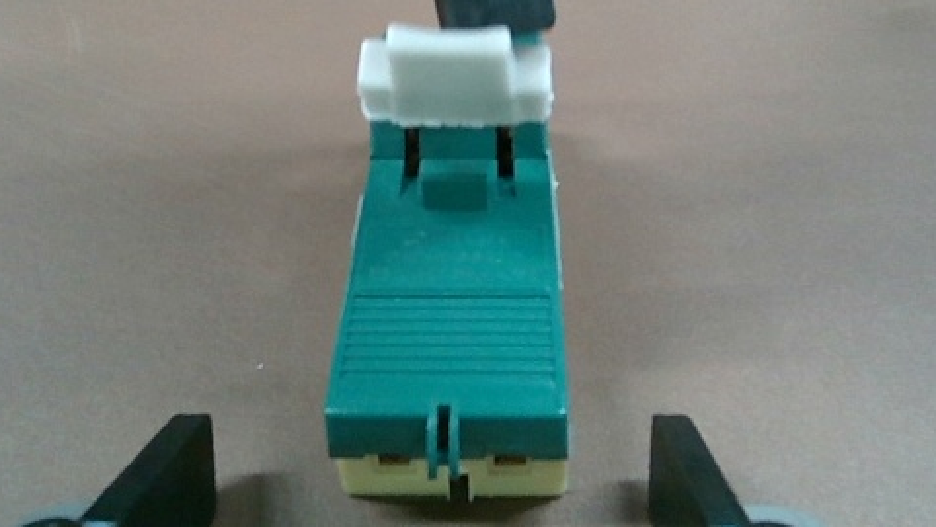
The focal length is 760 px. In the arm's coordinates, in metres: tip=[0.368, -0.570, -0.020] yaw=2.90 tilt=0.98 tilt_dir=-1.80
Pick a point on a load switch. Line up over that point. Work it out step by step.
Load switch: at (449, 332)
Where the gripper would land: (430, 462)
Gap right in the picture ≈ 0.006 m
Gap up in the picture ≈ 0.006 m
Picture right, in the arm's axes = (cos(yaw), sin(yaw)) = (cos(2.90), sin(2.90)) = (-0.971, 0.239)
Picture up, in the arm's axes = (-sin(yaw), cos(yaw)) = (-0.239, -0.971)
Move = gap right × picture right + gap up × picture up = 0.006 × (-0.971, 0.239) + 0.006 × (-0.239, -0.971) = (-0.007, -0.004) m
Target = tip + move = (0.368, -0.570) + (-0.007, -0.004) = (0.361, -0.574) m
Distance to move = √((-0.007)² + (-0.004)²) = 0.008 m
Lined up before moving (within 0.02 m)? 0.008 < 0.02, so yes
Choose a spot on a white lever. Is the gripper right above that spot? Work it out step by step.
White lever: at (449, 77)
Where the gripper would land: (430, 462)
Gap right in the picture ≈ 0.007 m
Gap up in the picture ≈ 0.046 m
Picture right, in the arm's axes = (cos(yaw), sin(yaw)) = (cos(2.90), sin(2.90)) = (-0.971, 0.239)
Picture up, in the arm's axes = (-sin(yaw), cos(yaw)) = (-0.239, -0.971)
Move = gap right × picture right + gap up × picture up = 0.007 × (-0.971, 0.239) + 0.046 × (-0.239, -0.971) = (-0.018, -0.043) m
Target = tip + move = (0.368, -0.570) + (-0.018, -0.043) = (0.350, -0.613) m
Distance to move = √((-0.018)² + (-0.043)²) = 0.047 m
Lined up (within 0.02 m)? 0.047 ≥ 0.02, so no
